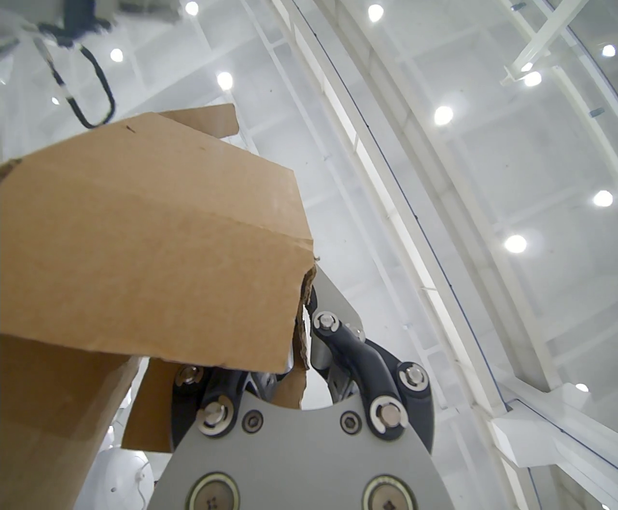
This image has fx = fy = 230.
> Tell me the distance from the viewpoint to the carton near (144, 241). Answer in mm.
about 58 mm
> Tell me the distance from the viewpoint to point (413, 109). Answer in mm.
about 3031 mm
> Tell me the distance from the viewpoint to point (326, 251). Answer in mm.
about 3835 mm
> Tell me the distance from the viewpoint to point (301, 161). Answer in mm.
about 3897 mm
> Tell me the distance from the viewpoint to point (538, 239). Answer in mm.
about 2982 mm
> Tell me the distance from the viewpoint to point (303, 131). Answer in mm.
about 3882 mm
